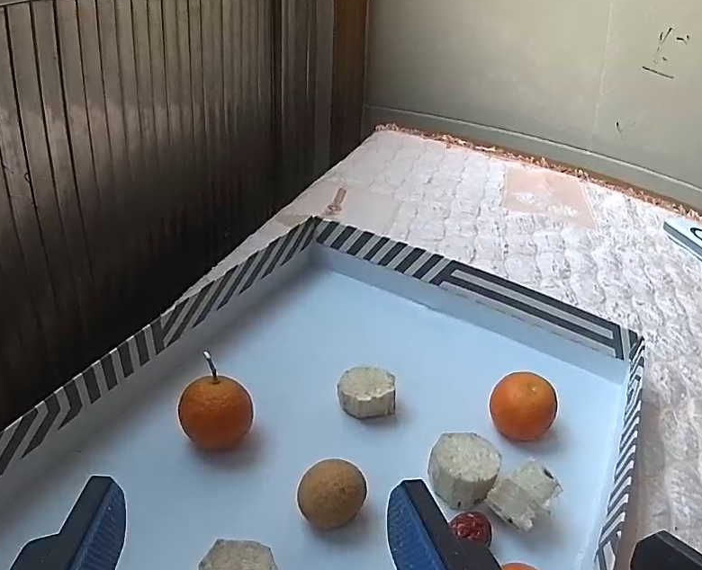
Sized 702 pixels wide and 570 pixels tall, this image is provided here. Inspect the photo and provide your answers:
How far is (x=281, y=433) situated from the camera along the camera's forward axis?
0.246m

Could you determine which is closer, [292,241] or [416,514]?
[416,514]

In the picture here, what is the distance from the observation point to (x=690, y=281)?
1.500 ft

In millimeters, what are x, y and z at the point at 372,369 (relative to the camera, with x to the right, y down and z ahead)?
(11, 41, 267)

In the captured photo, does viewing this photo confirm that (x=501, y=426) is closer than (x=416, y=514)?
No

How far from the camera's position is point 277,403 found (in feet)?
0.862

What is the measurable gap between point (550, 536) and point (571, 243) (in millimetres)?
320

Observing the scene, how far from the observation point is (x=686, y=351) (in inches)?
13.95

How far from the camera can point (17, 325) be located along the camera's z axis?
33.5cm

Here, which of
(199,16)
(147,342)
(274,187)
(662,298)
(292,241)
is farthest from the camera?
(274,187)

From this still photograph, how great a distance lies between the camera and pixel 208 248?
60.3 centimetres

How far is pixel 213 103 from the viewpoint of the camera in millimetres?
543

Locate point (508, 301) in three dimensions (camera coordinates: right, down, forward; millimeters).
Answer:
(95, 8, 323)

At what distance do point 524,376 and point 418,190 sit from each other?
308mm

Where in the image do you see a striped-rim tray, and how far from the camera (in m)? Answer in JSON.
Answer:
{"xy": [117, 356], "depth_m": 0.231}

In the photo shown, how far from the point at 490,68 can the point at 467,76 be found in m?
0.039

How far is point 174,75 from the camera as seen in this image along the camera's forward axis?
463mm

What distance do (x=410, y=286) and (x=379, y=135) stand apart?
38.9 cm
